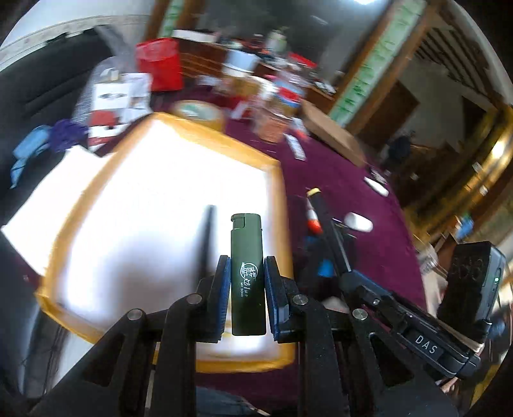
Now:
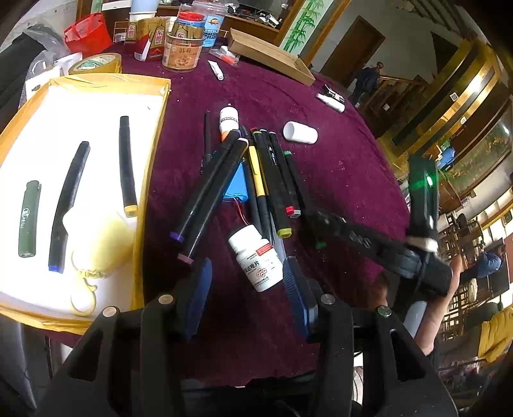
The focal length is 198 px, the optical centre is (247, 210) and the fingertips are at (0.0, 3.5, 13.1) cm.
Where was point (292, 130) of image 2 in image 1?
[354, 220]
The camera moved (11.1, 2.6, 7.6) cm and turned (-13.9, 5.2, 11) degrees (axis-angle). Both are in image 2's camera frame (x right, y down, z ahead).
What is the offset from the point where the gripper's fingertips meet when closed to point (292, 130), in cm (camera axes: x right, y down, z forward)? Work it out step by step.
In image 1: (354, 220)
Lens distortion: too large to triangulate
Depth by eye ≈ 29.8 cm
Right of the camera ≈ 7.4 cm
Down from the camera ≈ -13.0 cm
From the fingertips = (right, down, depth) − fingertips = (7.4, -13.0, 29.8) − (0.0, 3.5, 13.1) = (7.4, -16.5, 16.7) cm
Is that point where the fingertips would close? no
